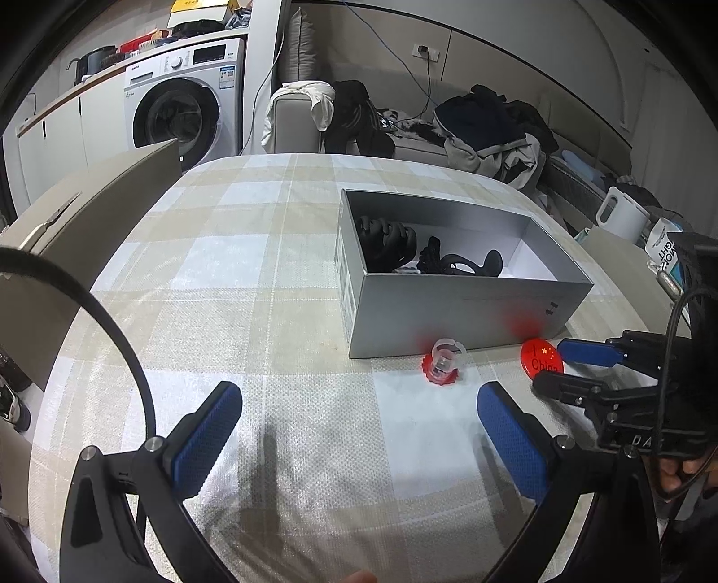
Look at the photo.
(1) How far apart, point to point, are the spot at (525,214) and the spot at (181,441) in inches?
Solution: 20.8 in
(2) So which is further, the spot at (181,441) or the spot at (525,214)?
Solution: The spot at (525,214)
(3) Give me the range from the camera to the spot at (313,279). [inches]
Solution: 8.2 in
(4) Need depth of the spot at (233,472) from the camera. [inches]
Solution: 4.1 in
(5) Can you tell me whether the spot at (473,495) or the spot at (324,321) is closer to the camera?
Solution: The spot at (473,495)
